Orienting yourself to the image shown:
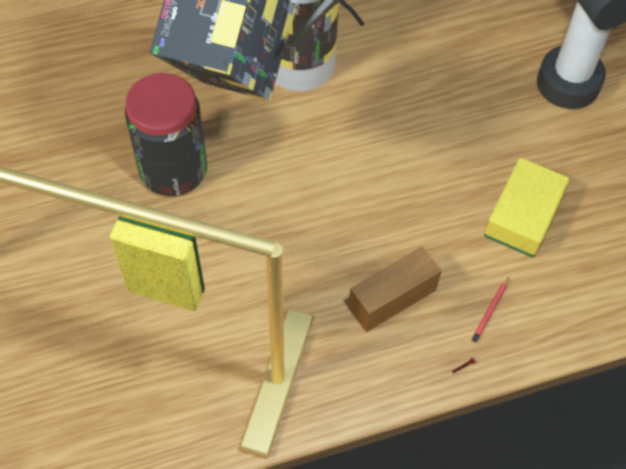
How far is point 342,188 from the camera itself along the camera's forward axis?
117.3 cm

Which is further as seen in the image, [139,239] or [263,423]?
[263,423]

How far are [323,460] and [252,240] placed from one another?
3.388 feet

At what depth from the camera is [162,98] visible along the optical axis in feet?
3.49

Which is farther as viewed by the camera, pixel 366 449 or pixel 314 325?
pixel 366 449

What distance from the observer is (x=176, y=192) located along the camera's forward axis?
45.34 inches

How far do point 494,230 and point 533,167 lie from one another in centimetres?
8.8

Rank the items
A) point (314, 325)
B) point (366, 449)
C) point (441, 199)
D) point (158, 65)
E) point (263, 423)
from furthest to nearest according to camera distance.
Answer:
point (366, 449) → point (158, 65) → point (441, 199) → point (314, 325) → point (263, 423)

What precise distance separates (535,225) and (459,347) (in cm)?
15.9

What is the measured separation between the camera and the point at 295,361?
105.5cm

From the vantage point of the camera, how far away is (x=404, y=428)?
1.05 meters

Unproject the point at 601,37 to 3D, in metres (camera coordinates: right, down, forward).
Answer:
(0.323, -0.221, 1.142)

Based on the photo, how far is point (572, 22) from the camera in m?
1.15

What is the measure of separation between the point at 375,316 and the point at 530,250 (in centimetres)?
19.8

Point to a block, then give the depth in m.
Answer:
(394,288), 1.058 m

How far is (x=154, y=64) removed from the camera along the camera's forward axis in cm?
125.6

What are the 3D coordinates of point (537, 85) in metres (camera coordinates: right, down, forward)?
(0.274, -0.182, 1.245)

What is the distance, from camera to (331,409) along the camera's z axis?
104.2 centimetres
